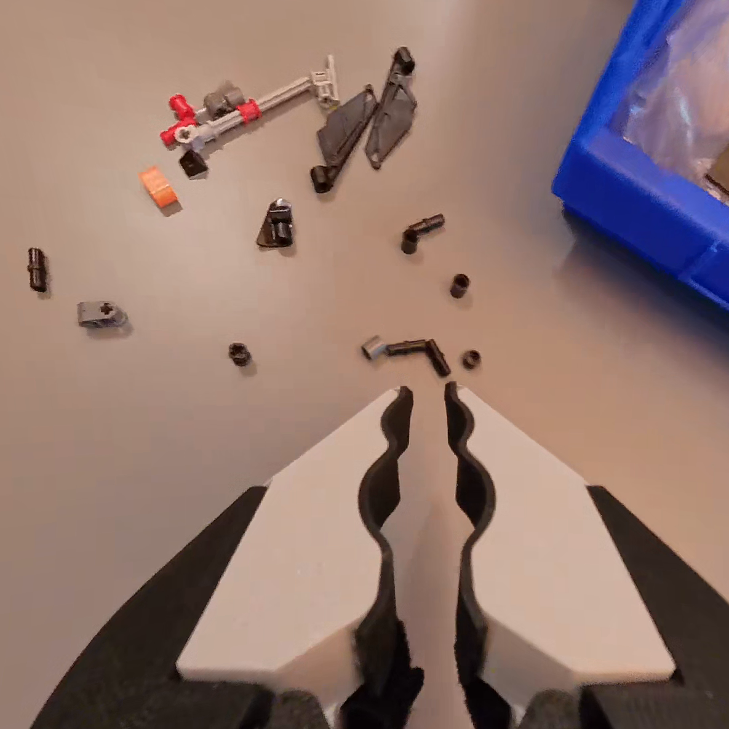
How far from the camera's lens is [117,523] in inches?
7.41

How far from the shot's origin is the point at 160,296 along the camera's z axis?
21.7 centimetres

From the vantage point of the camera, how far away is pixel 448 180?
23.6 cm

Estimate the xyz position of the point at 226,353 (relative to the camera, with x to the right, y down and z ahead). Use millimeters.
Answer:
(-53, -2, 210)

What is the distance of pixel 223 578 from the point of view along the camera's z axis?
75 mm

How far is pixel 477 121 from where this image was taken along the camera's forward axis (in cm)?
24.6

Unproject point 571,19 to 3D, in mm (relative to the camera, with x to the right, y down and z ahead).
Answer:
(107, -170, 266)

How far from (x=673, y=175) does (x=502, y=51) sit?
0.124m

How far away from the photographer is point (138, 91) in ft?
0.812

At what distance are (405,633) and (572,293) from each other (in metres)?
0.161

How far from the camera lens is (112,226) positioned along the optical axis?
0.745ft

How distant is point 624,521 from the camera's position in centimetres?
7.8

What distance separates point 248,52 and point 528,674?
274 millimetres

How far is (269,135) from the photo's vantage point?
0.794 ft

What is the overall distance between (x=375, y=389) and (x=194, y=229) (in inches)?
3.94

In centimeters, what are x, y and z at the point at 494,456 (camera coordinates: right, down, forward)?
(2.7, 1.9, 9.8)
